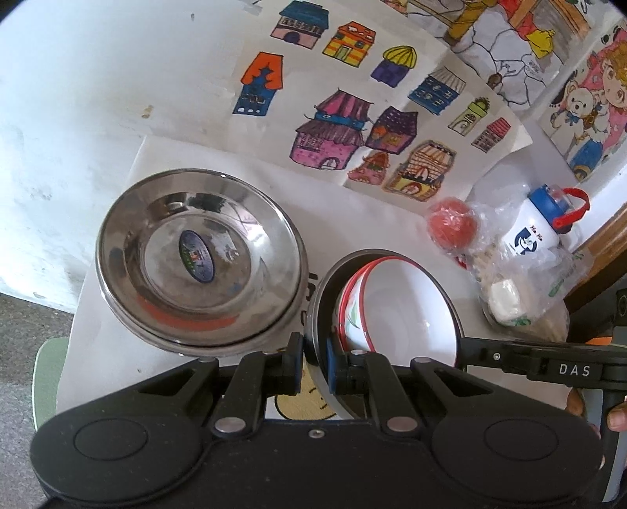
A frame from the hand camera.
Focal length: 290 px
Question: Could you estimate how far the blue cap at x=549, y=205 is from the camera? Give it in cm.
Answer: 35.3 cm.

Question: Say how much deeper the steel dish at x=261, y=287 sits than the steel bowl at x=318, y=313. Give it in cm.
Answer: 7.2 cm.

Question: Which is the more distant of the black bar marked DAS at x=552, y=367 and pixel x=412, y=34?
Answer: Pixel x=412, y=34.

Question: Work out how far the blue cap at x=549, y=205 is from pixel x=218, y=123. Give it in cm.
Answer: 49.6 cm.

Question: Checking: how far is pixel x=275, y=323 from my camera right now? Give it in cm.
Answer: 19.7 cm.

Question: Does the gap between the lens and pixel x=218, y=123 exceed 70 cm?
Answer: No.

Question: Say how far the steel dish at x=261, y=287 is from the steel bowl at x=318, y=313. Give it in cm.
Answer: 8.4 cm.

